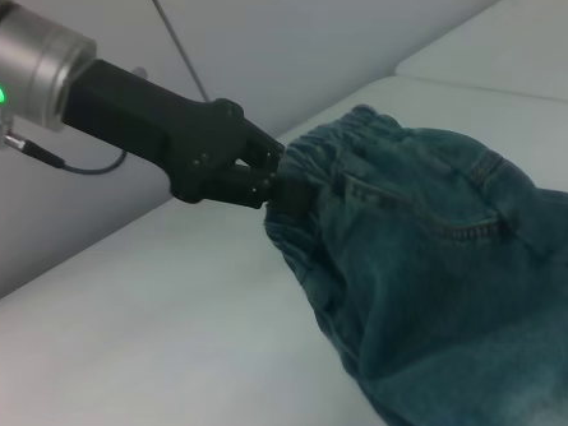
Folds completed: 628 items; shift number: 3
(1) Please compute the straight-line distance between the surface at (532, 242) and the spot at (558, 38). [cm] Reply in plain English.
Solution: A string stretched from the surface at (532, 242) to the spot at (558, 38) would measure 37.9 cm.
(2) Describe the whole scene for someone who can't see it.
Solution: A black gripper on a silver robotic arm reaches in from the upper left and is at the edge of a blue-green garment. The garment lies bunched up on a plain white surface, with a greyish wall-like area behind it. A dark cable hangs near the arm, and a small green light glows at the left edge.
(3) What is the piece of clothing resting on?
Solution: The clothing is resting on a white surface.
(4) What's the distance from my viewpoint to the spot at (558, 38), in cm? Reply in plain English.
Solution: The distance between the lens and the spot at (558, 38) is 74.1 cm.
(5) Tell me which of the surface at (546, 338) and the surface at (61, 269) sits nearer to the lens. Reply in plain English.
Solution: Of the surface at (546, 338) and the surface at (61, 269), nearest the camera position is the surface at (546, 338).
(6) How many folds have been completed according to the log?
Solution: 628 items
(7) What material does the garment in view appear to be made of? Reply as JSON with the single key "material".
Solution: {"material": "denim"}
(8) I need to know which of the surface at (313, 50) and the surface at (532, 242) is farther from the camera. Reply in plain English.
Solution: Seen from the camera, of the surface at (313, 50) and the surface at (532, 242) the further one is the surface at (313, 50).
